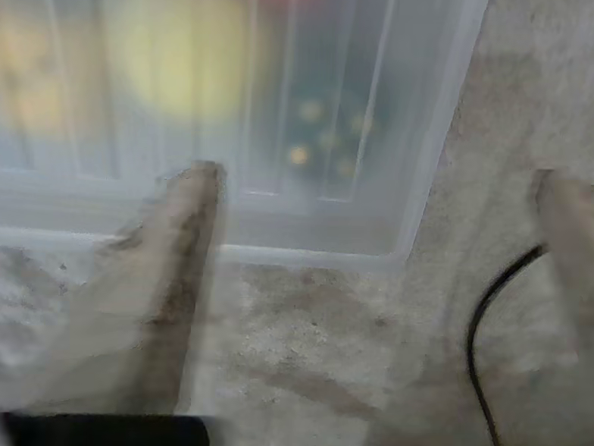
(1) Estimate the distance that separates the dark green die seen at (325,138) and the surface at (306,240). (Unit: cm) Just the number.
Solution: 7.1
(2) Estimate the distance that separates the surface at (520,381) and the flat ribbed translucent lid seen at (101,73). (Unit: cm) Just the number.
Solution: 38.7
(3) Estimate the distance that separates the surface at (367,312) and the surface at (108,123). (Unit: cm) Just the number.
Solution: 20.7
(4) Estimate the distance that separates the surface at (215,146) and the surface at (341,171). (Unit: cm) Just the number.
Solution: 7.2
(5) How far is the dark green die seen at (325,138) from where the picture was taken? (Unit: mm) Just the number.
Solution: 272
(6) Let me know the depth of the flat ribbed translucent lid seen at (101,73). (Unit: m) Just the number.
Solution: 0.254
